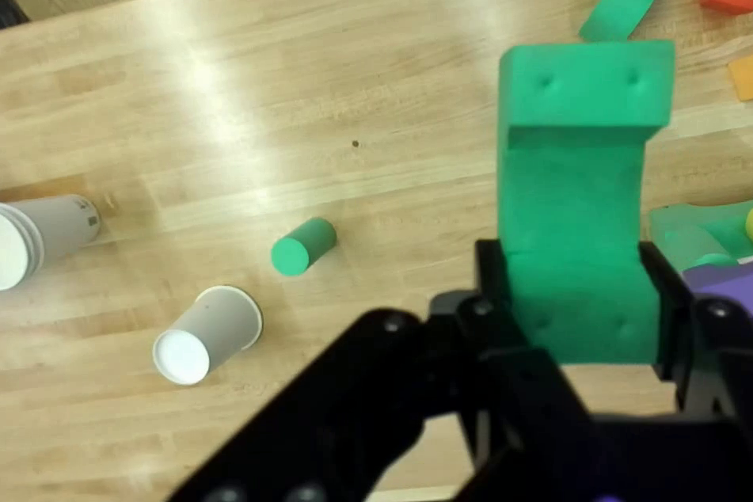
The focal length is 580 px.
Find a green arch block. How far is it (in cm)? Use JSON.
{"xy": [580, 185], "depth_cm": 15.1}
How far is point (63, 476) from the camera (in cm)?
72.7
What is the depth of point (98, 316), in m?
0.664
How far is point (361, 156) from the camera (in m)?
0.574
